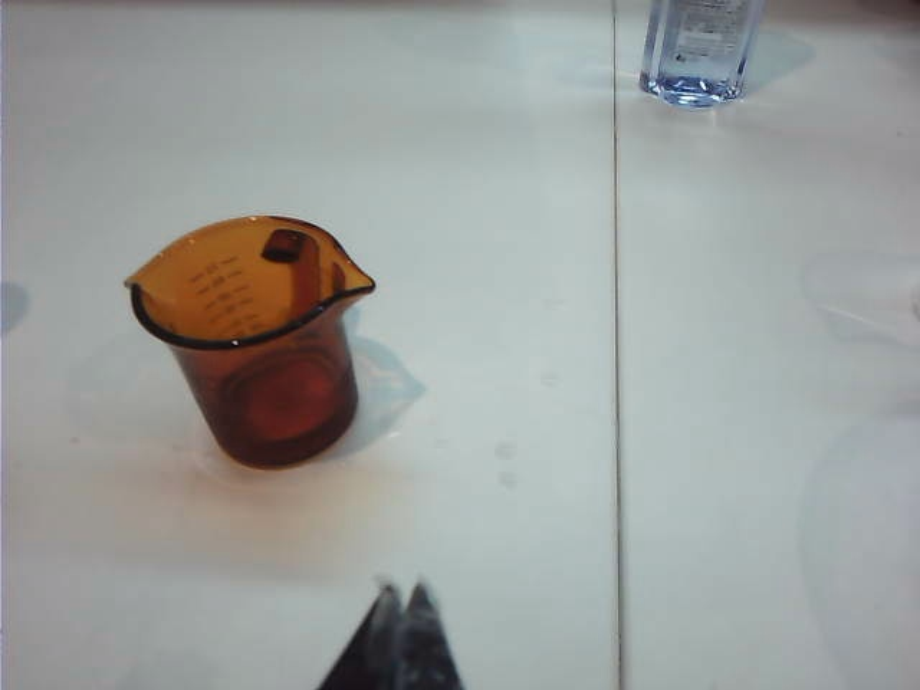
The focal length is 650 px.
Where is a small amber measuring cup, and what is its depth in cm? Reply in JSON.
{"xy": [247, 295], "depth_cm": 22.0}
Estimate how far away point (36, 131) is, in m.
0.382
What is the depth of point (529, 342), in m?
0.253
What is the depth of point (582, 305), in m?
0.267
